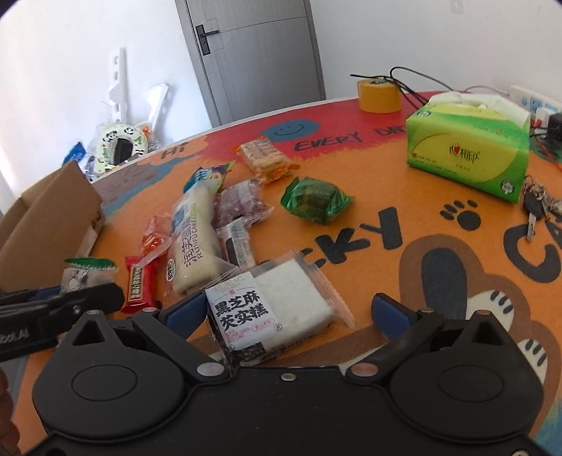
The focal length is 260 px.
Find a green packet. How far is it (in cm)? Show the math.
Position in the image: (315, 200)
Edges: (285, 189), (343, 210)
Apparent size = √((343 − 285)² + (210 − 189)²) = 62 px
True size ≈ 4.9 cm
Depth = focal length × true size ÷ apparent size = 260 × 4.9 ÷ 62 = 20.5 cm
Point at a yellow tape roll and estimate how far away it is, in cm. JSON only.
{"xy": [379, 97], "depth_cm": 38.5}
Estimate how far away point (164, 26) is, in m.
1.202
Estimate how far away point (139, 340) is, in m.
0.074
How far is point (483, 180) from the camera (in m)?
0.196
